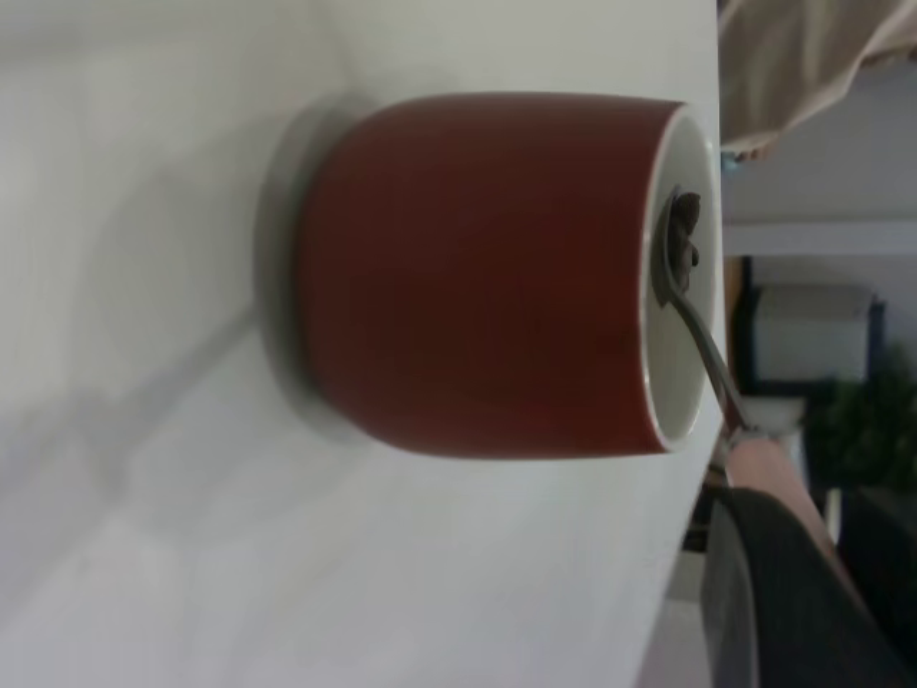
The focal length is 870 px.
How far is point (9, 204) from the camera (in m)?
0.151
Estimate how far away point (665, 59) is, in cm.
53.7
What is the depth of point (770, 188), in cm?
182.5
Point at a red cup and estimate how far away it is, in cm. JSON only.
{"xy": [473, 274], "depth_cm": 18.2}
